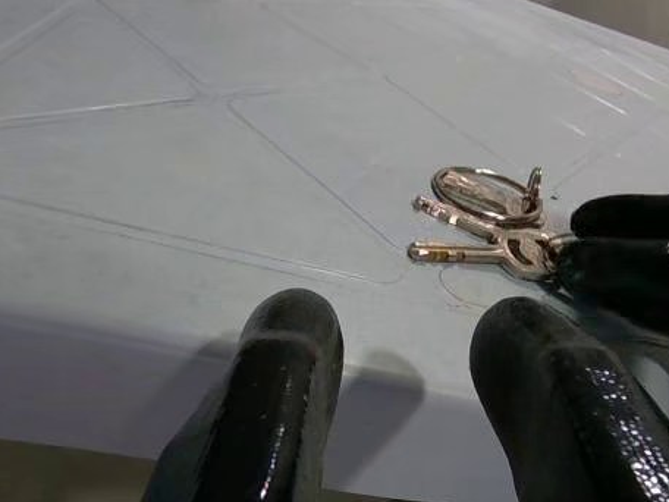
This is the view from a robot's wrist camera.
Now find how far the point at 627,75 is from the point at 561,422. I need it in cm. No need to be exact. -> 59
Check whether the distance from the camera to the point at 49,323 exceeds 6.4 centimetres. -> Yes
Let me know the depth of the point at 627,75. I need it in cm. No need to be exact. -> 56
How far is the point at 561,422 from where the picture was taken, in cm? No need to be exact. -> 7
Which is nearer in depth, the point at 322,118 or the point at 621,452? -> point at 621,452
